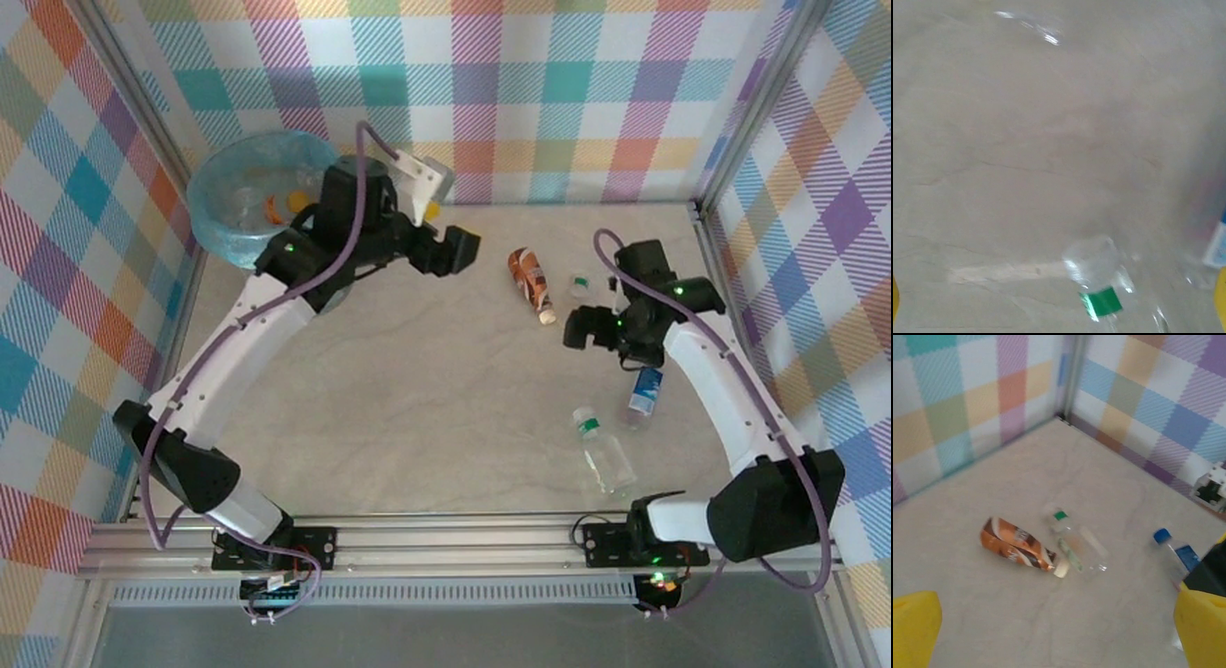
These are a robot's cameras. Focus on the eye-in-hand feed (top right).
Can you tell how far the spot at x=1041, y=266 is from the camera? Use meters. 0.273 m.
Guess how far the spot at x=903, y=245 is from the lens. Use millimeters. 293 mm.
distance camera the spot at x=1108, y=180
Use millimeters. 252 mm.
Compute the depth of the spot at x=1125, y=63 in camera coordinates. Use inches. 9.3 in.
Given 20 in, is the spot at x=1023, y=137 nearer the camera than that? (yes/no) Yes.
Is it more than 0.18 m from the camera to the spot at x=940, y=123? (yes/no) Yes.
